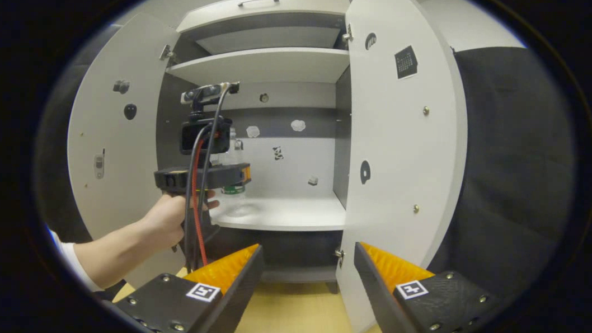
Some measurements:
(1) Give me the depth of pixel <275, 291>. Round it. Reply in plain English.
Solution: The z-distance from the camera to pixel <275, 291> is 46 cm.
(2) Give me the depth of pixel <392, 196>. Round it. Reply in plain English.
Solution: The z-distance from the camera to pixel <392, 196> is 19 cm.
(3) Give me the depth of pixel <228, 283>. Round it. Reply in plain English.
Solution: The z-distance from the camera to pixel <228, 283> is 8 cm.
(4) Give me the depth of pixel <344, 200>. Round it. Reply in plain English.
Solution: The z-distance from the camera to pixel <344, 200> is 47 cm.
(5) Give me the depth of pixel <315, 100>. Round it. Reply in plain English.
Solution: The z-distance from the camera to pixel <315, 100> is 60 cm.
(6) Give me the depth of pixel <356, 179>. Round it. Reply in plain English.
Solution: The z-distance from the camera to pixel <356, 179> is 33 cm.
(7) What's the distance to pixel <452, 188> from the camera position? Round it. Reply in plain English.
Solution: Along the camera's viewing axis, pixel <452, 188> is 9 cm out.
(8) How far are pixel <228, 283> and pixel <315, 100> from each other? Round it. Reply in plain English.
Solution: Measured in 3D, the distance from pixel <228, 283> to pixel <315, 100> is 64 cm.
